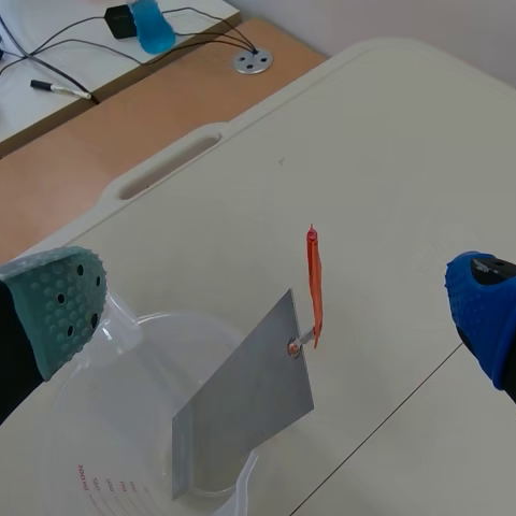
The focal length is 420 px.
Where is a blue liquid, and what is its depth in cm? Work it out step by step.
Position in the image: (154, 31)
Endpoints: (138, 32), (165, 18)
Span in the image = √((165 - 138)² + (32 - 18)²) = 30 px
Actual span ≈ 5.7 cm
Depth = focal length · actual span / span in the image = 420 · 5.7 / 30 = 79.8 cm
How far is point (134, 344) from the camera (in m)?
0.20
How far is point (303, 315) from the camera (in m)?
0.28
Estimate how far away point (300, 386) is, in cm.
13.9
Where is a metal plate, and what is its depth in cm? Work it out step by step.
Position in the image: (247, 63)
Endpoints: (233, 61), (272, 61)
Span in the image = 272 - 233 = 39 px
Actual span ≈ 7.4 cm
Depth = focal length · actual span / span in the image = 420 · 7.4 / 39 = 79.7 cm
